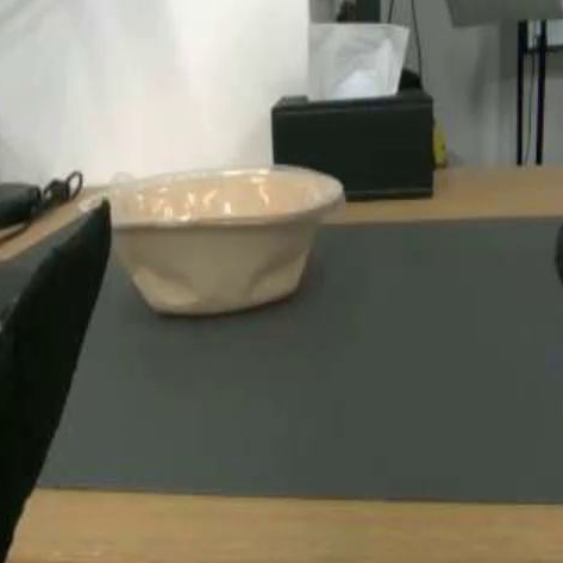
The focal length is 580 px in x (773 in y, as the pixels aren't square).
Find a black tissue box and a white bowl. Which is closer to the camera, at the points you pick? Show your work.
Black tissue box: pixel (373, 144), depth ~ 71.0 cm
White bowl: pixel (211, 242), depth ~ 42.3 cm
Compare the depths: 42.3 < 71.0
Closer: white bowl
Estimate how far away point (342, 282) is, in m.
0.508
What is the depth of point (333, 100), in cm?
73.2
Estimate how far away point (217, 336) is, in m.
0.443
